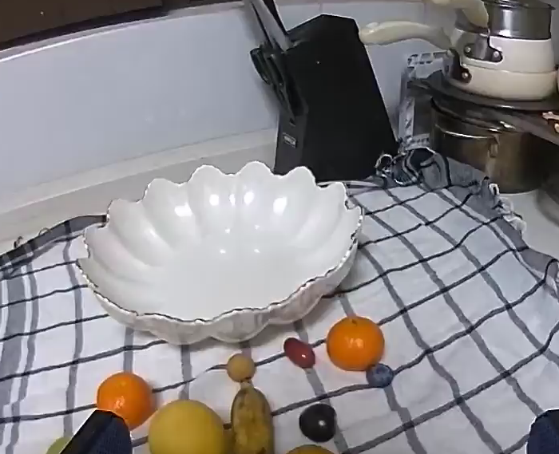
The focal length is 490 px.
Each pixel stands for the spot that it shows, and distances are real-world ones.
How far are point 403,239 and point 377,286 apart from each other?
0.10 metres

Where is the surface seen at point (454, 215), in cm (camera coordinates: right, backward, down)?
(21.9, -59.0, -1.6)

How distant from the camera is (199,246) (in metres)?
0.57

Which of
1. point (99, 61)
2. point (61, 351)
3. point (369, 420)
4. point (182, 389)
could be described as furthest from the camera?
point (99, 61)

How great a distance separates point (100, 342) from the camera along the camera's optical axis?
445 millimetres

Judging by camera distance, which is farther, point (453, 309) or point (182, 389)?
point (453, 309)

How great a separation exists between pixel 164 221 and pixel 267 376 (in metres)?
0.26

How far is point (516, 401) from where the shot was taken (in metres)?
0.34

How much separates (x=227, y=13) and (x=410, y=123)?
32.8 centimetres

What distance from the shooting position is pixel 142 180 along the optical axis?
0.69 metres

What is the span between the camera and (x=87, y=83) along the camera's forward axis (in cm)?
61.6

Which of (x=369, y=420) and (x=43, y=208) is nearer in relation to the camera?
(x=369, y=420)

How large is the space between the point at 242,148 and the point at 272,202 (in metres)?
0.18

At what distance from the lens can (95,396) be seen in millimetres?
386

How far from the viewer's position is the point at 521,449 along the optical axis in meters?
0.30

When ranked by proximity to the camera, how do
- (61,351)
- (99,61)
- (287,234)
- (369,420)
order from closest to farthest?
1. (369,420)
2. (61,351)
3. (287,234)
4. (99,61)

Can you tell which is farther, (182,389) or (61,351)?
(61,351)

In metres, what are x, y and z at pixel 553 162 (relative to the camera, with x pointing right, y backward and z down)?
(0.397, -0.639, -0.103)

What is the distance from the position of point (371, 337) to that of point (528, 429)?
14.6 centimetres

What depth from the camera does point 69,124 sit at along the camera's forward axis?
632 millimetres

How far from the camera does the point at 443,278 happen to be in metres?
0.49

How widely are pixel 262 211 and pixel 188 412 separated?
0.31 meters

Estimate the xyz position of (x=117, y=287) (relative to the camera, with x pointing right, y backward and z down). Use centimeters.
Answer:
(-16.6, -48.2, 5.9)
